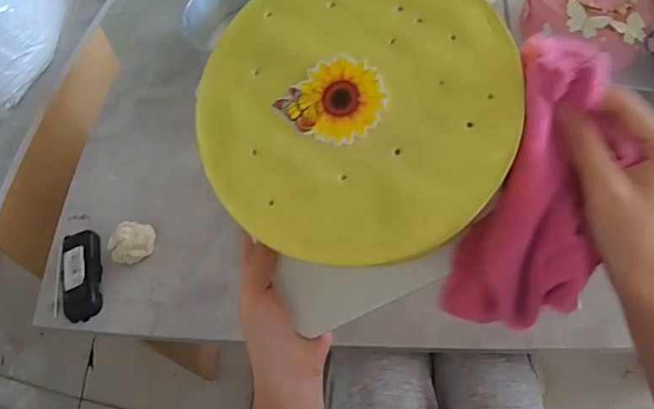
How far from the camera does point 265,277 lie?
34.1cm

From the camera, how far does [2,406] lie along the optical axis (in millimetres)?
993

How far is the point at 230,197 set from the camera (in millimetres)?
283

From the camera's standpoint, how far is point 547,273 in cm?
27.8

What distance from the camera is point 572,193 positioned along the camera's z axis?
257 millimetres

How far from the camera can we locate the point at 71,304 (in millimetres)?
537

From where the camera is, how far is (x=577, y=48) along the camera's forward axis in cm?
25.0

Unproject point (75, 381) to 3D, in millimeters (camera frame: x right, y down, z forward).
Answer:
(-568, 358, 1008)

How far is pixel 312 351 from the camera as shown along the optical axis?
0.340 m

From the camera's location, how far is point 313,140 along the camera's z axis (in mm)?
274
